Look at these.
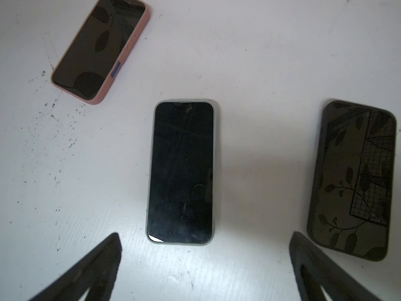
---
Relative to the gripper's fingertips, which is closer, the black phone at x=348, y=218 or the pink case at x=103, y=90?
the black phone

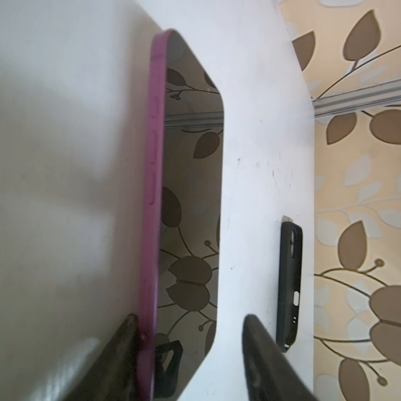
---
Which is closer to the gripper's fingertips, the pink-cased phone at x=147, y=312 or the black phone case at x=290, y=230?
the pink-cased phone

